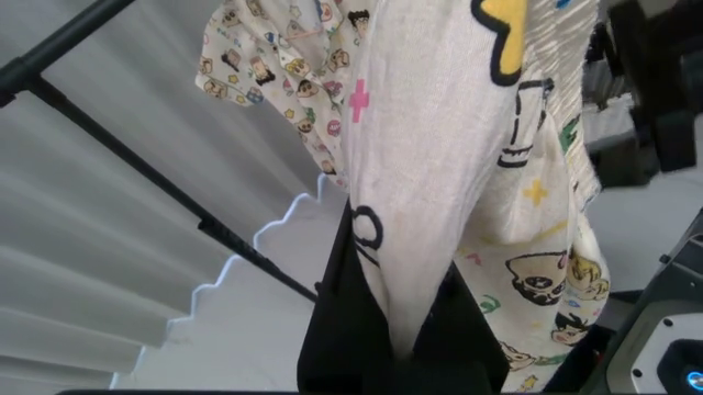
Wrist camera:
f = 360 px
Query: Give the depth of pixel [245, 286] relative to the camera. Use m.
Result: 1.51
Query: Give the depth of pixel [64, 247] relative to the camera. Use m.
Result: 1.13
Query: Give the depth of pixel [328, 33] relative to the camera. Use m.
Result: 0.64
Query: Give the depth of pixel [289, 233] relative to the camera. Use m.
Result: 1.59
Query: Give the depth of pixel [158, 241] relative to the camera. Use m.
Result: 1.33
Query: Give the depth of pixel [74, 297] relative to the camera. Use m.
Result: 1.20
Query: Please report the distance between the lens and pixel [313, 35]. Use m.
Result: 0.66
